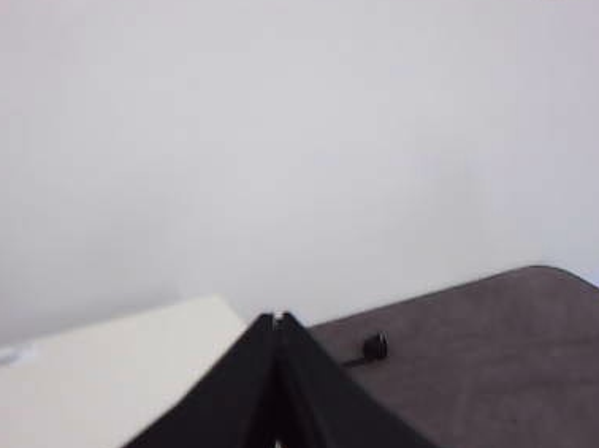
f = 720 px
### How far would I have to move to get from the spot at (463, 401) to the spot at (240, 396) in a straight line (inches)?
35.2 inches

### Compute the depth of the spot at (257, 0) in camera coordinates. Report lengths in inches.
32.4 inches

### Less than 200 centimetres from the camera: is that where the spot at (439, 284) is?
yes

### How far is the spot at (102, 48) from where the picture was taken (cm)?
75.5 centimetres

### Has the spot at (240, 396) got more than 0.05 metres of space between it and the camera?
yes

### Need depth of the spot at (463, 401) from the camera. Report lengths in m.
0.942 metres

